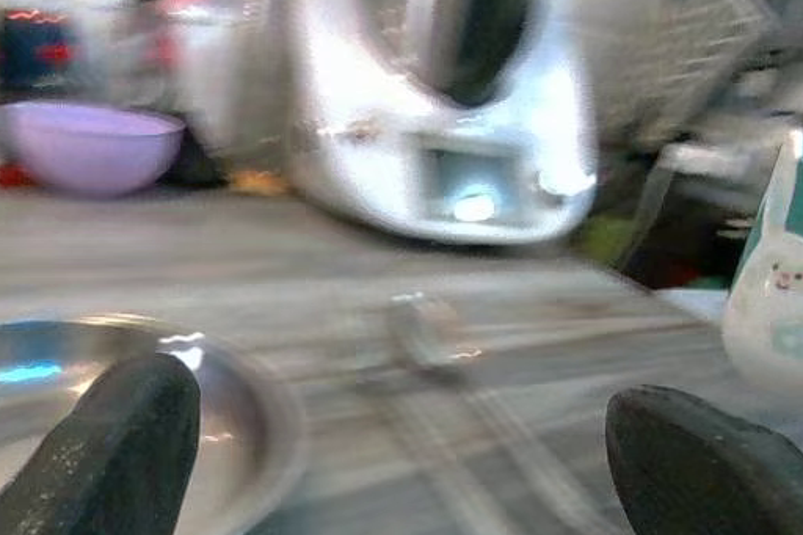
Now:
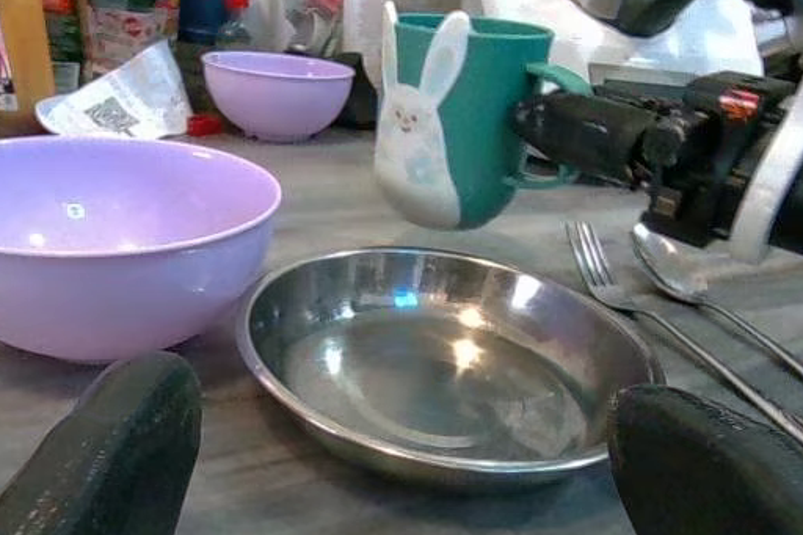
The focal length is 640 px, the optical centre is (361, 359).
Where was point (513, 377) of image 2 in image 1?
hidden
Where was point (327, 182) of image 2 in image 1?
[110, 240]
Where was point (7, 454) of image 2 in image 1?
out of view
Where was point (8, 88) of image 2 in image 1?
out of view
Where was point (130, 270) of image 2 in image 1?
out of view
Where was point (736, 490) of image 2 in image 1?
on the gripper
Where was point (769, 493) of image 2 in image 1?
on the gripper
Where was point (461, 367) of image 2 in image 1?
hidden
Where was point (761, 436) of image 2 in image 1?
on the gripper
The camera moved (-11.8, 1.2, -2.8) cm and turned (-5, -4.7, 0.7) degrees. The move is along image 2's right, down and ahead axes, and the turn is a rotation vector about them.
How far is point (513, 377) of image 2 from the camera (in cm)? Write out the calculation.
Match in image 1: hidden, so can't triangulate
Estimated depth: about 27.1 cm
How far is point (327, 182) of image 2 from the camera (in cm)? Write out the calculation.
Match in image 1: (110, 240)
Lens distortion: small
Corrected for the turn = (110, 240) rotated by (5, 4.7, -0.7) degrees = (163, 188)
Disparity in x = 163 - 327 = -164 px
Pixels from centre = 163 - 361 = -198 px
Depth = (focal length * move right - pixels from centre * move ahead) / disparity = (640 * (-11.8) - (-198) * (-2.8)) / (-164) = (-7552 - 554.4) / (-164) = -8106.4 / (-164) = 49.4 cm
